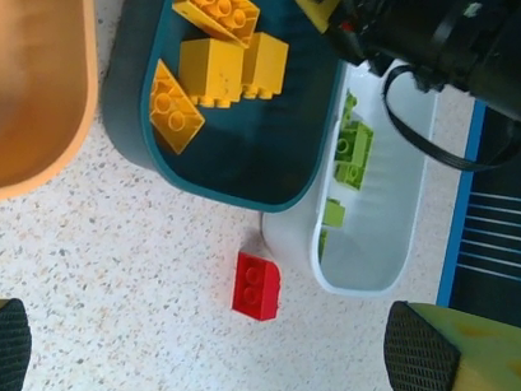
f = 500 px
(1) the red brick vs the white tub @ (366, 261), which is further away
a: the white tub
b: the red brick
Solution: a
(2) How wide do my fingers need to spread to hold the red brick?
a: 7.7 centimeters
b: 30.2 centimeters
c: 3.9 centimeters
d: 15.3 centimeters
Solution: c
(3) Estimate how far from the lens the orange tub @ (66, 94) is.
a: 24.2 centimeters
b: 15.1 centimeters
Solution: a
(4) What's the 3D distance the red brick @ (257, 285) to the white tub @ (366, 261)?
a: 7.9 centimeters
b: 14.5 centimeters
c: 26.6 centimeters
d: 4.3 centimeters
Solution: b
